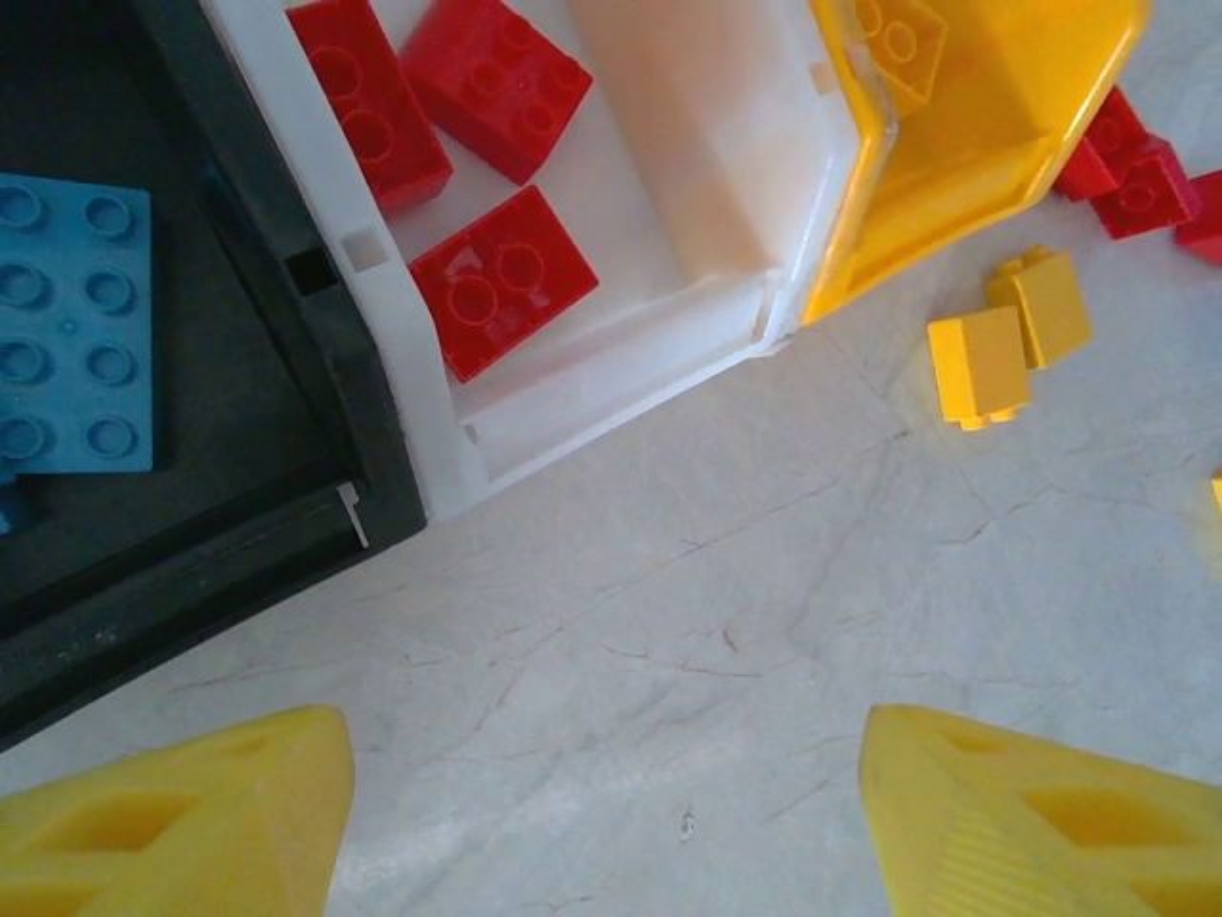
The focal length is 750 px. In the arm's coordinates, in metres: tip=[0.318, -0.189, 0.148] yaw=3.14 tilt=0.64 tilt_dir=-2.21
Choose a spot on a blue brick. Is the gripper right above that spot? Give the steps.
Blue brick: at (73, 239)
Where the gripper would land: (414, 607)
Offset right in the picture ≈ -0.079 m
Offset up in the picture ≈ 0.087 m
Picture right, in the arm's axes = (cos(yaw), sin(yaw)) = (cos(3.14), sin(3.14)) = (-1.000, 0.002)
Picture up, in the arm's axes = (-sin(yaw), cos(yaw)) = (-0.002, -1.000)
Move = offset right × picture right + offset up × picture up = -0.079 × (-1.000, 0.002) + 0.087 × (-0.002, -1.000) = (0.079, -0.087) m
Target = tip + move = (0.318, -0.189) + (0.079, -0.087) = (0.397, -0.276) m
Length of the move = √(0.079² + (-0.087)²) = 0.118 m
Lined up (within 0.02 m)? 0.118 ≥ 0.02, so no
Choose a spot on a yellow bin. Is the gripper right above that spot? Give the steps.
Yellow bin: at (995, 85)
Where the gripper would land: (414, 607)
Offset right in the picture ≈ 0.184 m
Offset up in the picture ≈ 0.168 m
Picture right, in the arm's axes = (cos(yaw), sin(yaw)) = (cos(3.14), sin(3.14)) = (-1.000, 0.002)
Picture up, in the arm's axes = (-sin(yaw), cos(yaw)) = (-0.002, -1.000)
Move = offset right × picture right + offset up × picture up = 0.184 × (-1.000, 0.002) + 0.168 × (-0.002, -1.000) = (-0.184, -0.168) m
Target = tip + move = (0.318, -0.189) + (-0.184, -0.168) = (0.134, -0.357) m
Length of the move = √((-0.184)² + (-0.168)²) = 0.249 m
Lined up (within 0.02 m)? 0.249 ≥ 0.02, so no
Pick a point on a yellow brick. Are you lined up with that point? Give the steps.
Yellow brick: at (978, 348)
Where the gripper would land: (414, 607)
Offset right in the picture ≈ 0.200 m
Offset up in the picture ≈ 0.083 m
Picture right, in the arm's axes = (cos(yaw), sin(yaw)) = (cos(3.14), sin(3.14)) = (-1.000, 0.002)
Picture up, in the arm's axes = (-sin(yaw), cos(yaw)) = (-0.002, -1.000)
Move = offset right × picture right + offset up × picture up = 0.200 × (-1.000, 0.002) + 0.083 × (-0.002, -1.000) = (-0.200, -0.083) m
Target = tip + move = (0.318, -0.189) + (-0.200, -0.083) = (0.118, -0.272) m
Length of the move = √((-0.200)² + (-0.083)²) = 0.217 m
Lined up (within 0.02 m)? 0.217 ≥ 0.02, so no
